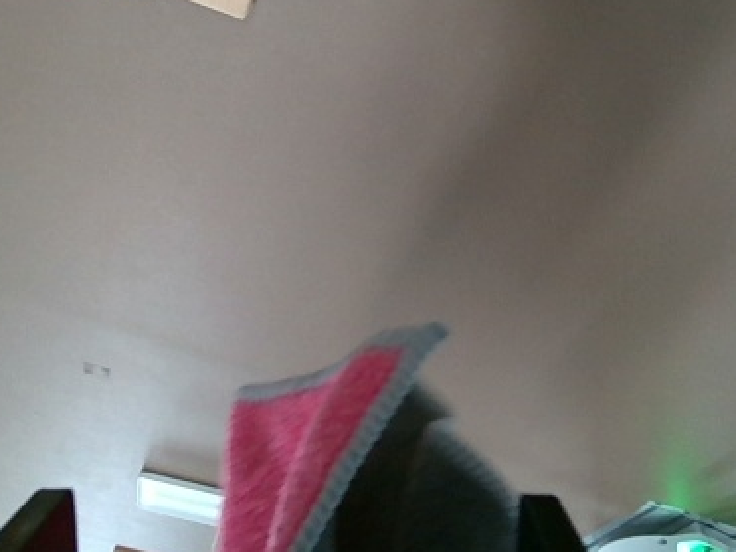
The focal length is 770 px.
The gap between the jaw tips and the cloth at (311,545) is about 28 mm.
